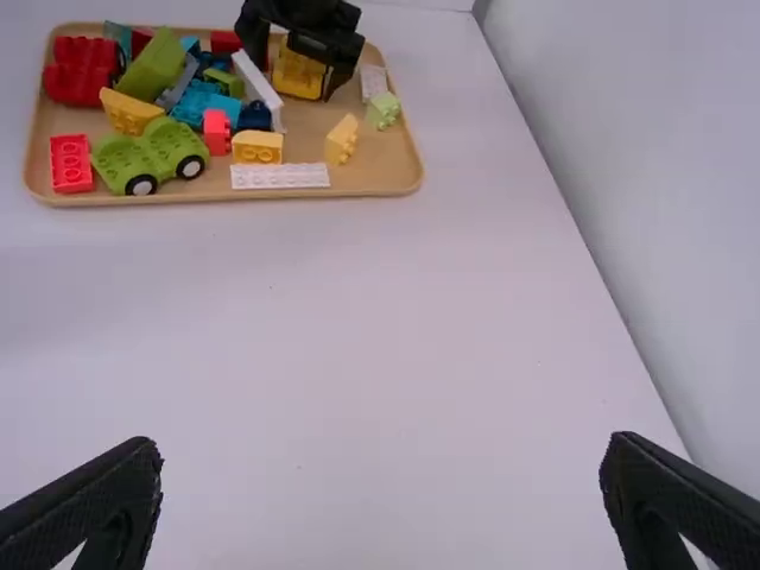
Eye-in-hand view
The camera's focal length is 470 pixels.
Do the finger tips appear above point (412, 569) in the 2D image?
Yes.
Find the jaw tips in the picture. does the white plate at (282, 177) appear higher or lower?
Higher.
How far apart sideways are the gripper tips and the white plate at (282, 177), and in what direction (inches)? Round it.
4 in left.
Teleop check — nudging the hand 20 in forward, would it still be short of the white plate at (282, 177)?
No.
